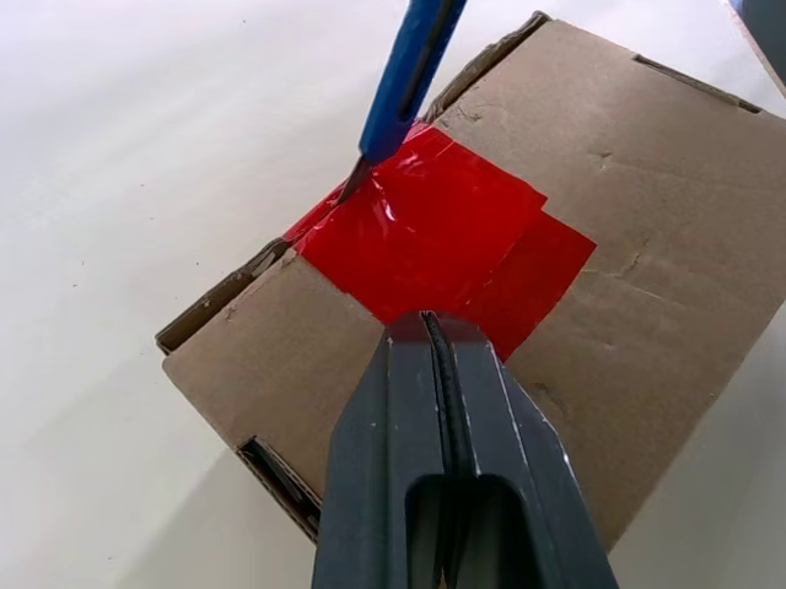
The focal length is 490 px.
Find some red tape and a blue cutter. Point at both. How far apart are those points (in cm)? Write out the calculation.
Red tape: at (446, 233), depth ≈ 11.6 cm
Blue cutter: at (430, 19), depth ≈ 8.8 cm
Offset across the image ≈ 3.7 cm
Depth offset = 11.6 - 8.8 = 2.8 cm
Total distance = √(offset across the image² + depth offset²) = √(3.7² + 2.8²) = 4.6 cm
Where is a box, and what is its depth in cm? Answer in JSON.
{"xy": [661, 166], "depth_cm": 12.3}
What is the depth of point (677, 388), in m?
0.10
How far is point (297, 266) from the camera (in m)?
0.11
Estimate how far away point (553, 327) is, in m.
0.11
